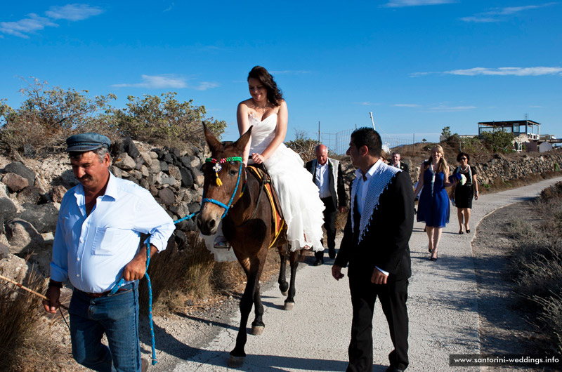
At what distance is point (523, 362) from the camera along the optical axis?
374 cm

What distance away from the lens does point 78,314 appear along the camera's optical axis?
2512 millimetres

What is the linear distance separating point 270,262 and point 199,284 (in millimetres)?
2087

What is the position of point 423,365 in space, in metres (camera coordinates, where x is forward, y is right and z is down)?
(3.72, 1.36, 1.71)

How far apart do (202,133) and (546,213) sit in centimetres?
1085

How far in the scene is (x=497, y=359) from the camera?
12.5 ft

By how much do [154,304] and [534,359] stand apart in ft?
13.5

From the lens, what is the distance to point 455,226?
11.0 metres

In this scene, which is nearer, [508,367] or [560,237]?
[508,367]

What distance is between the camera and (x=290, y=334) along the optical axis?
4.46 meters

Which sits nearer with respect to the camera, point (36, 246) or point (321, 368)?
point (321, 368)

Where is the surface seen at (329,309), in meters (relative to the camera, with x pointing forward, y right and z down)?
(5.19, 0.65, 1.64)

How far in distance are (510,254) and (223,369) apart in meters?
6.50

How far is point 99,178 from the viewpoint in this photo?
2.48 m

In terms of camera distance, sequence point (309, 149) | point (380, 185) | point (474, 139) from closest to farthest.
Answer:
1. point (380, 185)
2. point (309, 149)
3. point (474, 139)

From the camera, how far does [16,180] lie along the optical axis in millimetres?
5332

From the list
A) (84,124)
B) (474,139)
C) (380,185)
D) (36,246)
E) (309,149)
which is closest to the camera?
(380,185)

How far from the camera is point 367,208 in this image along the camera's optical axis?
3.22 meters

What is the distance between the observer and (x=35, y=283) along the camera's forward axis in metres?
3.74

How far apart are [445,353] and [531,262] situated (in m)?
3.38

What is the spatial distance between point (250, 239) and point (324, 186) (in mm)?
3803

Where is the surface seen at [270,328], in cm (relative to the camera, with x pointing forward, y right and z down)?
(465, -13, 170)
